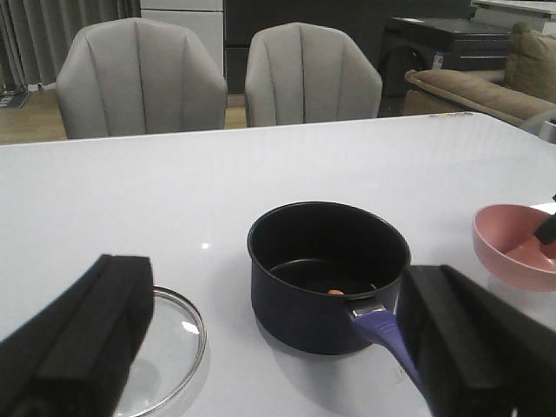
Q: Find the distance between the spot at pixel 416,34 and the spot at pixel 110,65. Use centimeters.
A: 155.5
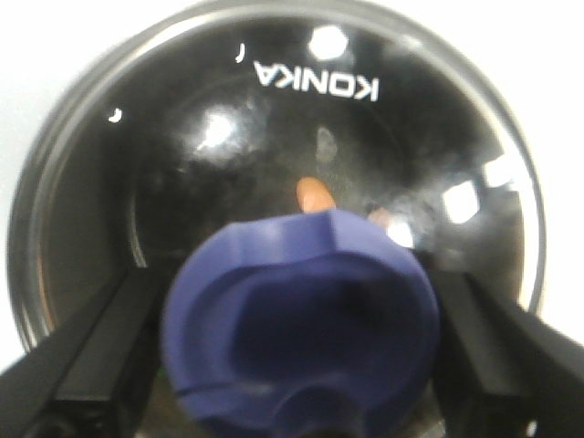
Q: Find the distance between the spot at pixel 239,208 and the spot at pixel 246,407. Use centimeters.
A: 10.7
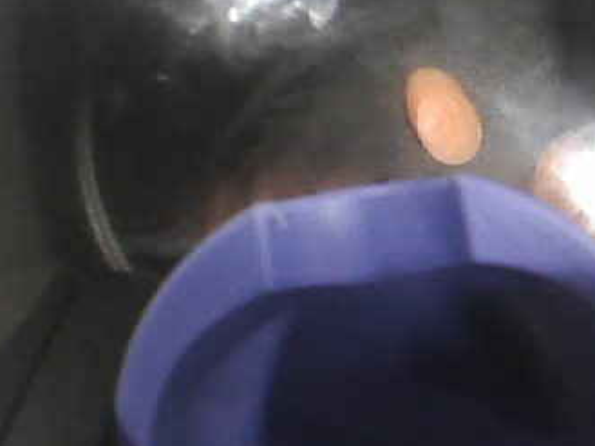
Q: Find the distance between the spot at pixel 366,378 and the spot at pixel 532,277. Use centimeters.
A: 2.1
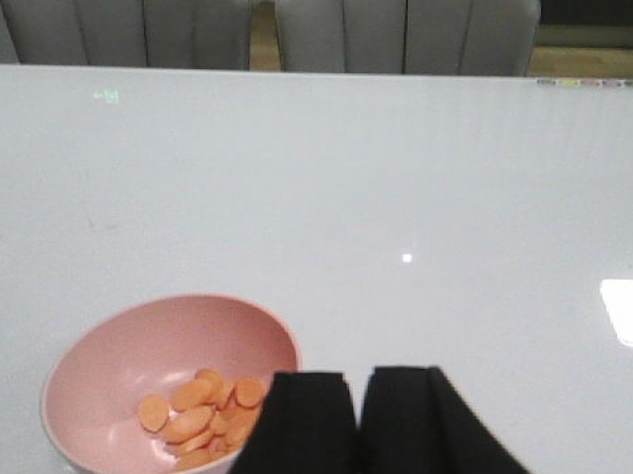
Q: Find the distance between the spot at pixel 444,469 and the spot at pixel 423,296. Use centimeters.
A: 40.6
